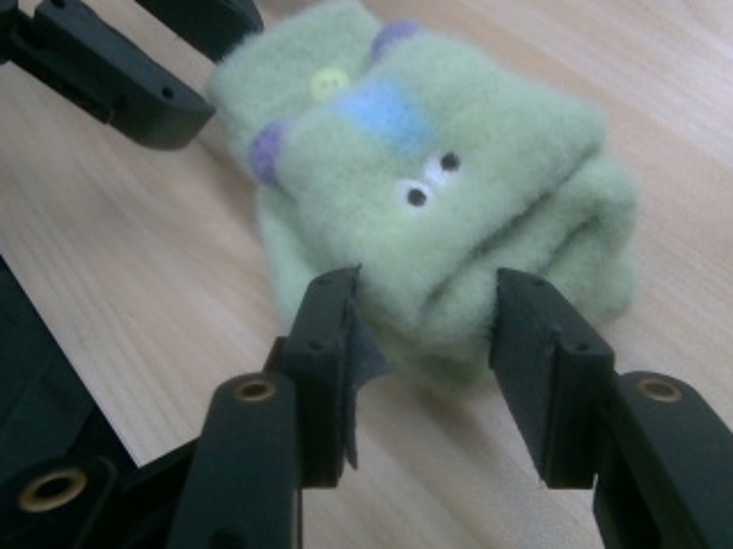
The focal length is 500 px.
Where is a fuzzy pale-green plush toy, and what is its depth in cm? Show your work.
Position in the image: (438, 177)
Edges: (270, 251), (589, 108)
Span in pixels = √((589 - 270)² + (251 - 108)²) = 350 px
Real span ≈ 8.0 cm
Depth = focal length × real span / span in pixels = 500 × 8.0 / 350 = 11.4 cm
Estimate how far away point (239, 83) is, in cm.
13.6
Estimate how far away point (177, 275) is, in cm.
15.5
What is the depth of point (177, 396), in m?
0.139
